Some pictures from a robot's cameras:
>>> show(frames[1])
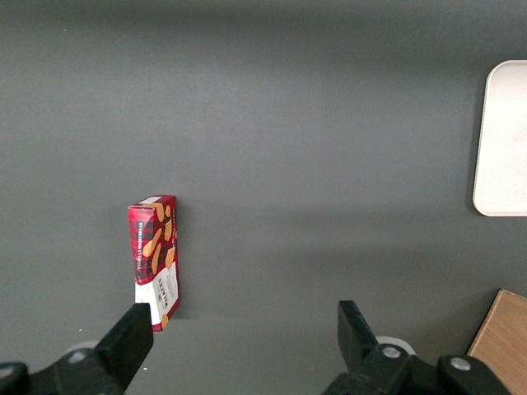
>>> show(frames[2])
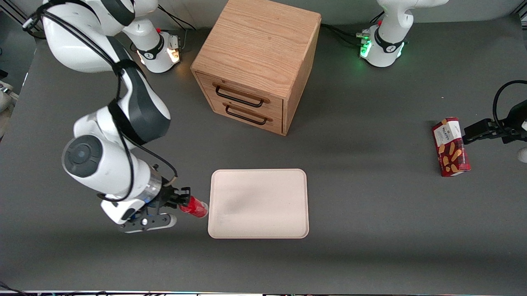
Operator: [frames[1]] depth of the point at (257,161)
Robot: 53.5 centimeters
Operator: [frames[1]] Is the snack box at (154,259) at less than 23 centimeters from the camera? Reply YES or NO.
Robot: NO
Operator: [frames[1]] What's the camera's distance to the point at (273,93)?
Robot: 51.8 centimeters
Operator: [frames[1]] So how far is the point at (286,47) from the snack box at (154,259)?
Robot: 38.7 centimeters
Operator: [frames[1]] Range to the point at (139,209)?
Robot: 45.7 centimeters
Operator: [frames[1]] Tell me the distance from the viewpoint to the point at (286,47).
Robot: 50.6 centimeters
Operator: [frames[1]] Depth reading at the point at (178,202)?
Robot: 54.6 centimeters
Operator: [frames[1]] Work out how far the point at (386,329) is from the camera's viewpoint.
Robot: 60.2 centimeters
